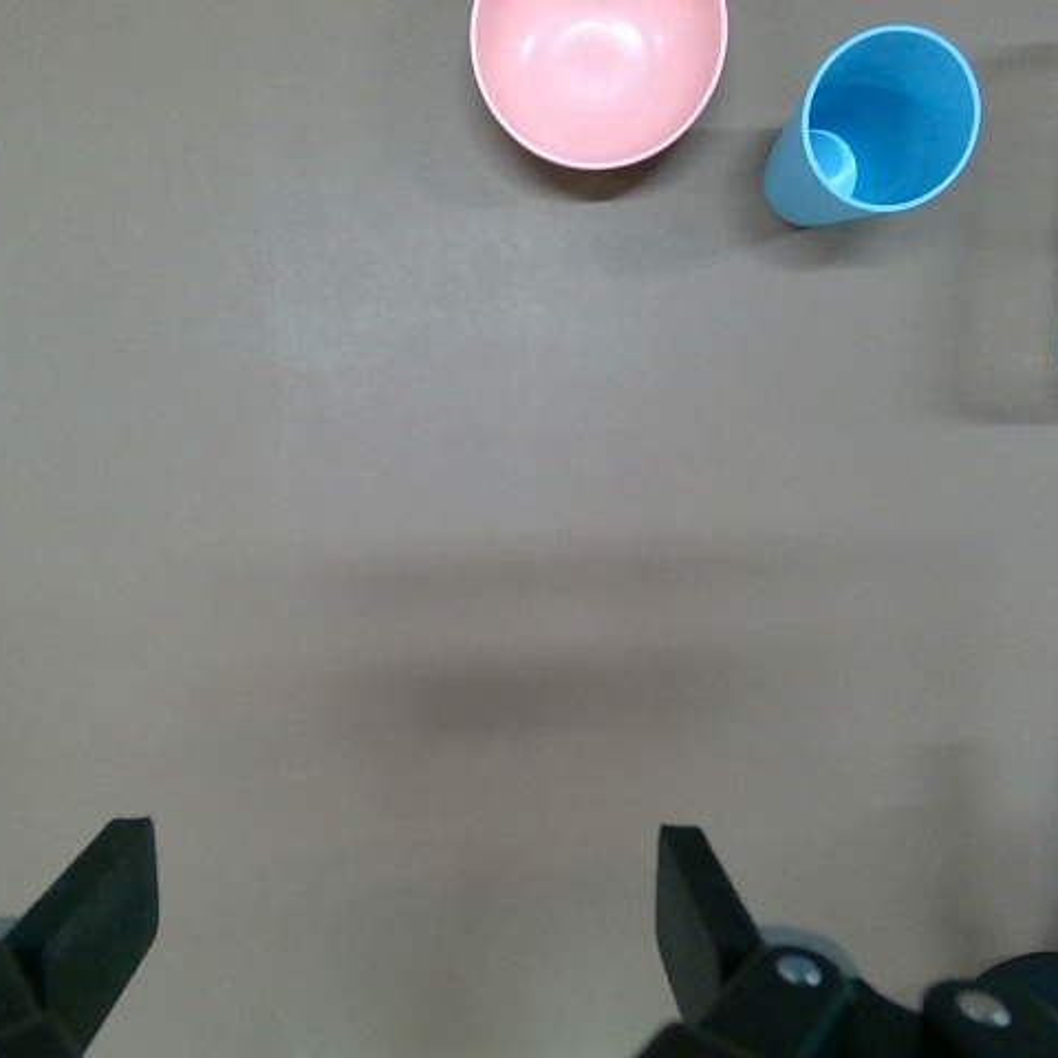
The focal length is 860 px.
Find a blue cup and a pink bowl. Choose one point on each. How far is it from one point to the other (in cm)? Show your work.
Blue cup: at (884, 131), depth ~ 45.4 cm
Pink bowl: at (594, 82), depth ~ 48.4 cm
Difference in the image plane ~ 15.8 cm
Depth difference = 48.4 - 45.4 = 3.0 cm
Distance = sqrt(difference in the image plane**2 + depth difference**2) = sqrt(15.8**2 + 3.0**2) = 16.1 cm
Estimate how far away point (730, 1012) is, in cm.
9.6
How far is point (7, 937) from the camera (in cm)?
11.3
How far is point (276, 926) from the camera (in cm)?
58.7
